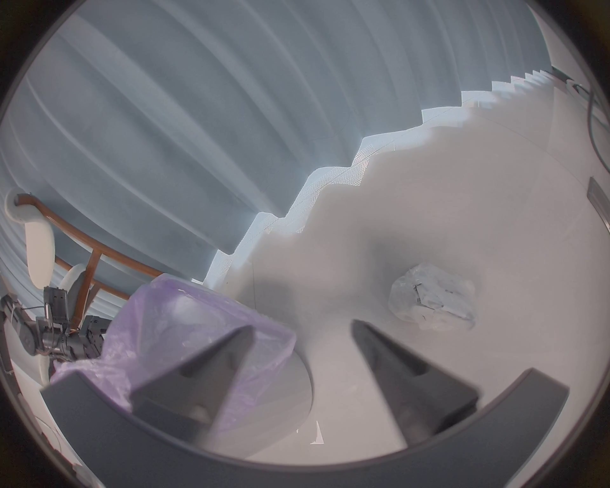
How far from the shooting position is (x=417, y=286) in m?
0.149

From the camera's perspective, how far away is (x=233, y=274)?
44.6 centimetres

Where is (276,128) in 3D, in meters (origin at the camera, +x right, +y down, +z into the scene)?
(-0.066, -0.276, 0.341)

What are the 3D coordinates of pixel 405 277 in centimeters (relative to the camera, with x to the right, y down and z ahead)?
(13.4, 4.3, 19.3)

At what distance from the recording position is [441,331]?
15.0cm

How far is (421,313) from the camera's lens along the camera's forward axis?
0.138m

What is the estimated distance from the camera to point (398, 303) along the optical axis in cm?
18.8

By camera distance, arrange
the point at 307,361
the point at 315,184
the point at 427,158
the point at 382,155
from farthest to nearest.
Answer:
the point at 315,184 → the point at 382,155 → the point at 427,158 → the point at 307,361

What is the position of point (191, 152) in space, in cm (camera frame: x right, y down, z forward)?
(-26.5, -21.5, 30.8)

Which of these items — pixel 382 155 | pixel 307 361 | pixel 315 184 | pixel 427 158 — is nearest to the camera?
pixel 307 361

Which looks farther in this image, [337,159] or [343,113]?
[337,159]

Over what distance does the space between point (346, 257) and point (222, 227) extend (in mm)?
344

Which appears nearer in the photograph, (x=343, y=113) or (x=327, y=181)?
(x=343, y=113)

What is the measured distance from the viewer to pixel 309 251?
1.123 ft

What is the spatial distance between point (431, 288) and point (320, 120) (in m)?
0.374

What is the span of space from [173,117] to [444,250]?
519 mm

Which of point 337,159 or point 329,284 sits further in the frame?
point 337,159

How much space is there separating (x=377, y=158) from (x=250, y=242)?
16.13 inches

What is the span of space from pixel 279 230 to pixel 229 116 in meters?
0.291

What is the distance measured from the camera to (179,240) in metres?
0.445

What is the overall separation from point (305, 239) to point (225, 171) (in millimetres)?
242

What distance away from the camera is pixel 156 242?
0.396 m

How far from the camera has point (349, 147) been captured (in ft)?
1.201
